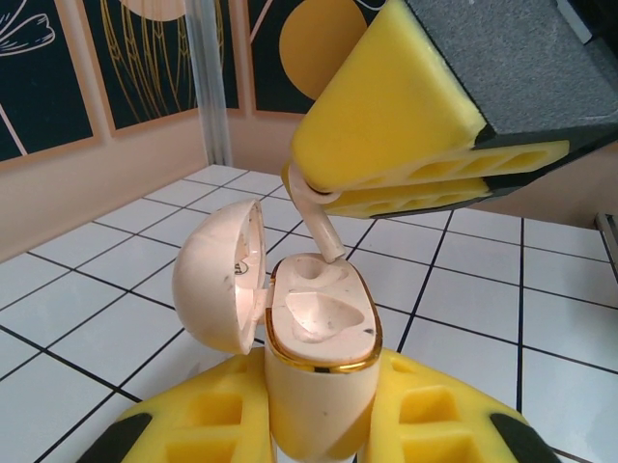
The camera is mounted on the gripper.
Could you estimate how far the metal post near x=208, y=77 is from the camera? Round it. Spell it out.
Seventy-eight centimetres

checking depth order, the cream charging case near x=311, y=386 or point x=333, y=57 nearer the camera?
The cream charging case near x=311, y=386

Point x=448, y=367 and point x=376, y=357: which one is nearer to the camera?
Point x=376, y=357

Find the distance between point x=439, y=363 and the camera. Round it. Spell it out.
Thirty-four centimetres

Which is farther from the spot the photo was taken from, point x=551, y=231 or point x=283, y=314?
Point x=551, y=231

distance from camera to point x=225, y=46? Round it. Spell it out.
Seventy-six centimetres

